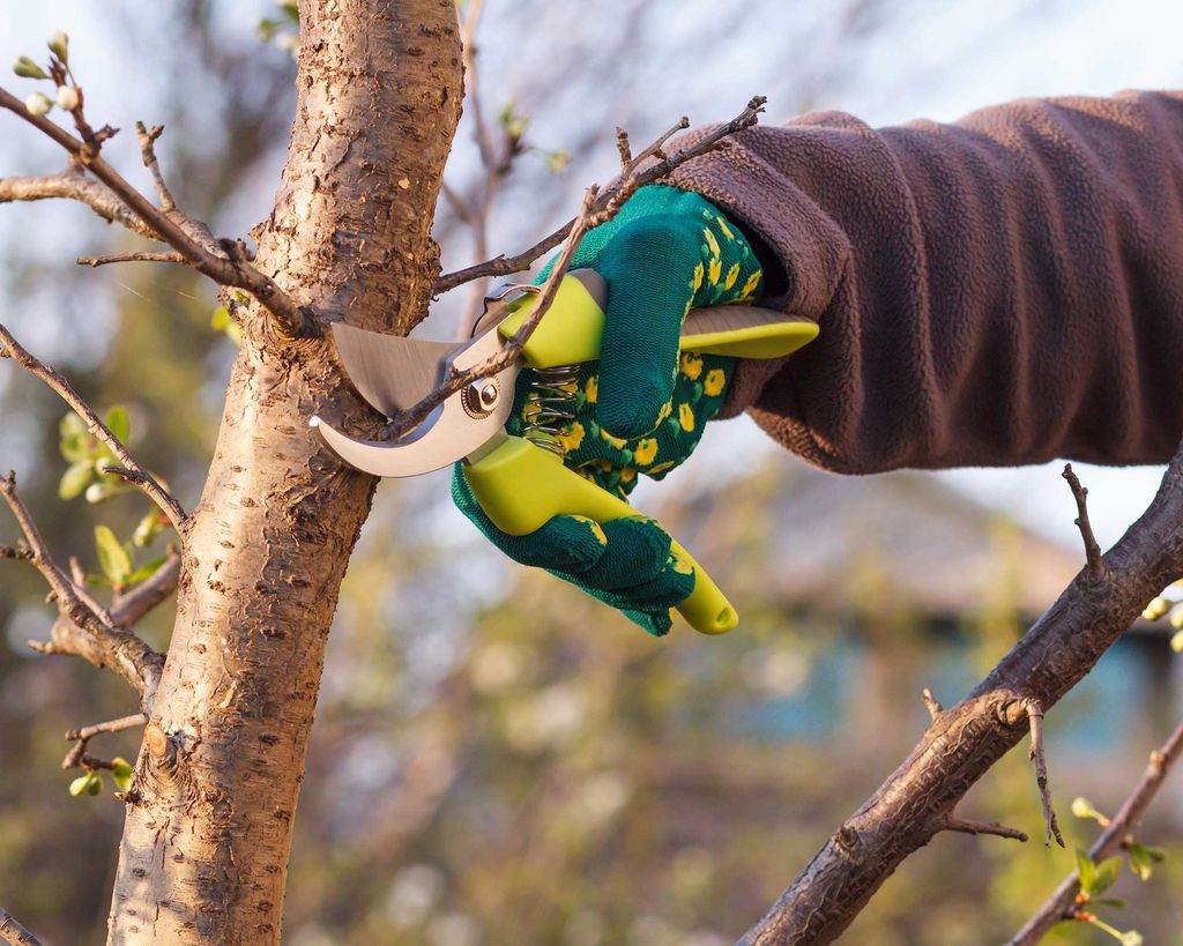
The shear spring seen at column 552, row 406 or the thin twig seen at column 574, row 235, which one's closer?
thin twig
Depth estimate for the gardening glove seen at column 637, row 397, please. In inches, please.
27.7
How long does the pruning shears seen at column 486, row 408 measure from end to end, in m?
0.193
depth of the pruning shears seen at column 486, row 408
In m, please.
0.705
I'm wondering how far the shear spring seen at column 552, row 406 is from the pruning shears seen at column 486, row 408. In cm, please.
5.0
